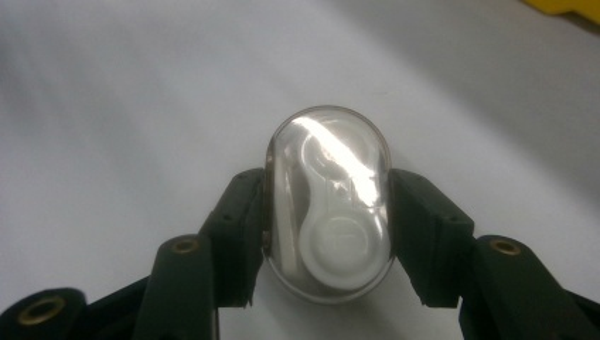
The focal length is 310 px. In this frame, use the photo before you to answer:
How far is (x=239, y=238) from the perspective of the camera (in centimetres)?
6.7

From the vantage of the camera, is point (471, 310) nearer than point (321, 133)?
Yes

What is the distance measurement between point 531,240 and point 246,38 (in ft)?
0.54

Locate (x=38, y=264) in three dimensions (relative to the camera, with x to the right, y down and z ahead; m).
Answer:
(-0.105, 0.038, 0.123)

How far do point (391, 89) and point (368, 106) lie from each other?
0.02 metres

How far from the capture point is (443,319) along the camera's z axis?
0.356 feet

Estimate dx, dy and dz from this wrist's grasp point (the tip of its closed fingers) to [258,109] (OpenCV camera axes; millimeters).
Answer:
(-29, -38, 36)

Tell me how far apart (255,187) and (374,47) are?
0.12m

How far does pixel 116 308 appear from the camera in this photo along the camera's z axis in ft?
0.20

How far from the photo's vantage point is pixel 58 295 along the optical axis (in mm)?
56

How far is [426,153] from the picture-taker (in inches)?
5.32

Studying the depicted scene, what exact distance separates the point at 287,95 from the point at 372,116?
1.67 inches

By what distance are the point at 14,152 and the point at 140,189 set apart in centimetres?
6.9

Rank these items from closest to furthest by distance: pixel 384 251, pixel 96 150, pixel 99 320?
pixel 99 320
pixel 384 251
pixel 96 150

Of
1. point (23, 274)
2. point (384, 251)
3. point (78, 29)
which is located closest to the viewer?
point (384, 251)

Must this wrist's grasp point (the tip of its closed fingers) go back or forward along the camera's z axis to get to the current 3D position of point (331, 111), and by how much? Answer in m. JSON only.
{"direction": "back", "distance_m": 0.023}

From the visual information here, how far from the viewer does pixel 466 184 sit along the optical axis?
129mm

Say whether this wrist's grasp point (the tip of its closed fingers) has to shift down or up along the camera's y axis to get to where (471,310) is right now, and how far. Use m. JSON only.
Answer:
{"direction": "down", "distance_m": 0.021}

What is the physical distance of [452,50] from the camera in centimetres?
15.9

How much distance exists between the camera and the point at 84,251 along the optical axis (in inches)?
4.88

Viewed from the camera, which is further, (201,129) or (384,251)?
(201,129)

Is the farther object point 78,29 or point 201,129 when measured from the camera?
point 78,29

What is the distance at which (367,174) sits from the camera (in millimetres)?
84

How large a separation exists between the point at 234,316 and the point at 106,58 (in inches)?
5.96

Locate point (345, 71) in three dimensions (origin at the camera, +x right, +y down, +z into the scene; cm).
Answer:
(2.4, -5.1, 15.6)

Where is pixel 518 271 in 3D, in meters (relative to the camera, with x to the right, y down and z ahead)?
(0.042, 0.019, 0.058)

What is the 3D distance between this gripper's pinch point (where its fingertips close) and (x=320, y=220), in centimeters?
3.4
